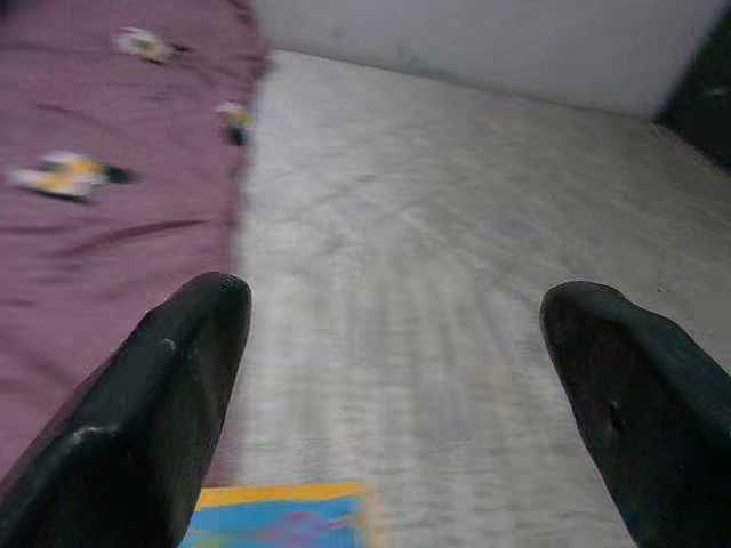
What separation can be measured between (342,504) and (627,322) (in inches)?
14.12

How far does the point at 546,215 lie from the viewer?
843 mm

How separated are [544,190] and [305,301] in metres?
0.60

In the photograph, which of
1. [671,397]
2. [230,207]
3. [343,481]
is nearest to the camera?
[671,397]

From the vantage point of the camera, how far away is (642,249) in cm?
82.9

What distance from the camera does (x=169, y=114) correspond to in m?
0.76

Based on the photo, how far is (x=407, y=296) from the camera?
1.952 ft

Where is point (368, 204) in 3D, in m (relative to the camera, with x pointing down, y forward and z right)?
(-0.113, 0.736, 0.001)

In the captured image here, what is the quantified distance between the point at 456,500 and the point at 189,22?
104.9cm

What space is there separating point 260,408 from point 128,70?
72.8 cm

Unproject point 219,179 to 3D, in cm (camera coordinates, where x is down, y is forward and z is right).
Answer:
(-13.9, 66.9, -21.4)

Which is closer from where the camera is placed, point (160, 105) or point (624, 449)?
point (624, 449)

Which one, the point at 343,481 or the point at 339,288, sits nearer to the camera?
the point at 343,481

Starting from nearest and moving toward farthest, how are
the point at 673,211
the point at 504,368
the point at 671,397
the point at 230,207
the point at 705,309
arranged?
the point at 671,397, the point at 504,368, the point at 230,207, the point at 705,309, the point at 673,211

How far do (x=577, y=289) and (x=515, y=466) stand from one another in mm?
408

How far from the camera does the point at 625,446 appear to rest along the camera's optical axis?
7.1 cm

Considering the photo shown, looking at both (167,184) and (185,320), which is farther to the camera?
(167,184)

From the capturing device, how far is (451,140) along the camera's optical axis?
3.262 feet

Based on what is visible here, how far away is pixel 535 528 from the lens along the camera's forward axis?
0.40m

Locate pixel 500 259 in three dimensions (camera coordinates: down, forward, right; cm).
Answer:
(-2.5, 70.3, 20.3)

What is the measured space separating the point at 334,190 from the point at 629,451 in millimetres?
706

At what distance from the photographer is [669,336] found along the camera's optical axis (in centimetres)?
6.9

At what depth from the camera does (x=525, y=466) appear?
44.6 cm
